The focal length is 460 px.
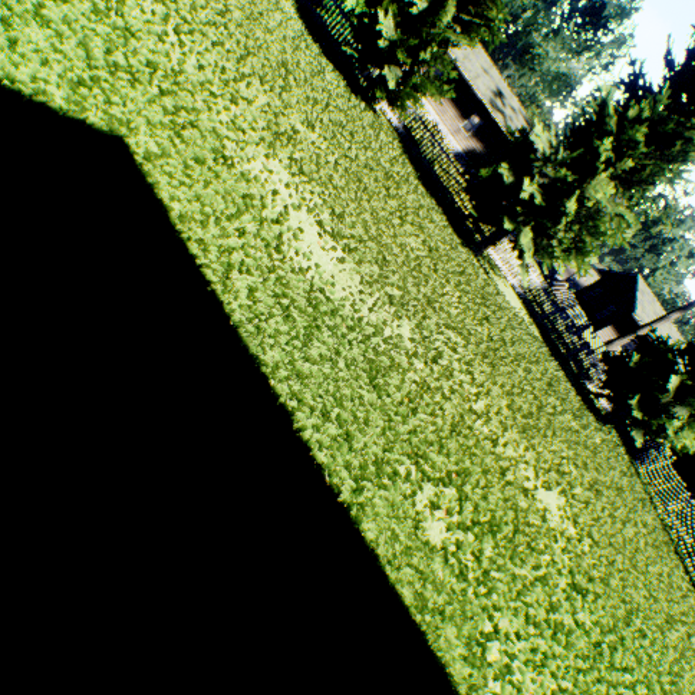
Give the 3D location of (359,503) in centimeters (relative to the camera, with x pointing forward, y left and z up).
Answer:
(425, -10, -143)

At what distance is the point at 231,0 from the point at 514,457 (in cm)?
1162

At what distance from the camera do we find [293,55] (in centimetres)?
1207

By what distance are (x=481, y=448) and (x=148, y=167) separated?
609 cm

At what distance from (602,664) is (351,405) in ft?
17.9

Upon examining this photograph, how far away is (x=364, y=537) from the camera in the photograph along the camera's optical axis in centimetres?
406

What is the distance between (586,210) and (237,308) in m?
15.2

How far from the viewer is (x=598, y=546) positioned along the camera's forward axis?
31.2 feet

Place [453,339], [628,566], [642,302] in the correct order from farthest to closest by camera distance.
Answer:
[642,302], [628,566], [453,339]

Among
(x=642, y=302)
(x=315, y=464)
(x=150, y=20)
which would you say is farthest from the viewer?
(x=642, y=302)

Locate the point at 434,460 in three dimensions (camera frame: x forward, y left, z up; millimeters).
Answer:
(5916, -1091, -1428)

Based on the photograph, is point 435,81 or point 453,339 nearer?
point 453,339

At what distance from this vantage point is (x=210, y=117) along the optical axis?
6079mm

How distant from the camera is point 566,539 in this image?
8391mm

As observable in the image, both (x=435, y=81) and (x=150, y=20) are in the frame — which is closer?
(x=150, y=20)

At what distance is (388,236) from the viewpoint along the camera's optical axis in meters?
9.83

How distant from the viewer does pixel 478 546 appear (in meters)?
5.73

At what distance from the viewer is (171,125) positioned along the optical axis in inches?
208

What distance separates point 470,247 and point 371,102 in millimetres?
6942

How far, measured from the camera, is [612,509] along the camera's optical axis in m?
12.2

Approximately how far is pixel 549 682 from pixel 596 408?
19327 mm

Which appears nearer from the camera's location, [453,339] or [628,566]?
[453,339]

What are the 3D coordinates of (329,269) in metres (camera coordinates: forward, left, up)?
(6.64, 0.27, 1.14)
